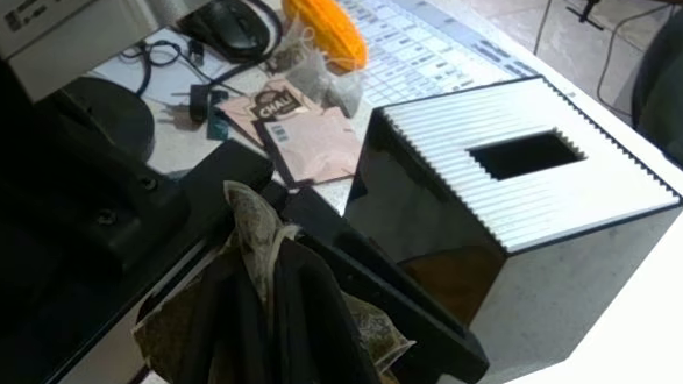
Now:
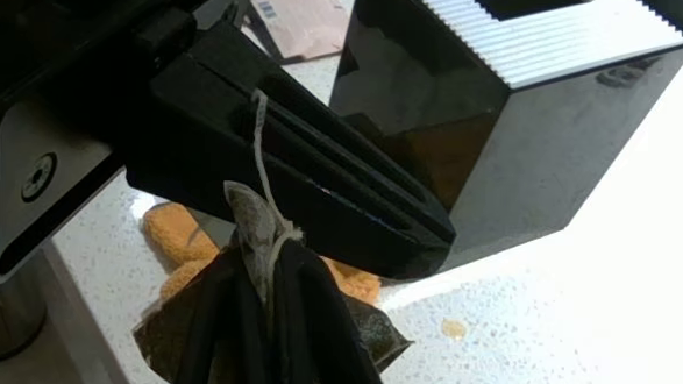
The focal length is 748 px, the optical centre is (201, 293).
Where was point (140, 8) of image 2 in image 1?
[159, 279]
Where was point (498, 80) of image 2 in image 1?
[496, 243]
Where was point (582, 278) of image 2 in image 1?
out of view
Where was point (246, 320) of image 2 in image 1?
on the gripper
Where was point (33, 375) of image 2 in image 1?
out of view
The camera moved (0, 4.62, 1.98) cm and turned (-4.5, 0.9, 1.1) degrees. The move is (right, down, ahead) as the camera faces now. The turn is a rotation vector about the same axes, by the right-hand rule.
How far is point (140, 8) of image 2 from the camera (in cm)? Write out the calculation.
Match in image 1: (159, 279)
Lens distortion: small
With the camera's turn undone = (159, 279) rotated by (4.5, -0.9, -1.1) degrees = (146, 221)
Shift in y = 221 − 8 = 213 px
Pixels from centre = 221 − 293 = -72 px
Depth = (focal length × move down − pixels from centre × move ahead) / shift = (748 × 4.62 − (-72) × 1.98) / 213 = (3455.76 − (-142.56)) / 213 = 3598.32 / 213 = 16.9 cm
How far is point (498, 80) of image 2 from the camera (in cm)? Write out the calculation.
Match in image 1: (496, 243)
Lens distortion: small
With the camera's turn undone = (496, 243) rotated by (4.5, -0.9, -1.1) degrees = (483, 178)
Shift in y = 178 − 80 = 98 px
Pixels from centre = 178 − 293 = -115 px
Depth = (focal length × move down − pixels from centre × move ahead) / shift = (748 × 4.62 − (-115) × 1.98) / 98 = (3455.76 − (-227.7)) / 98 = 3683.46 / 98 = 37.6 cm
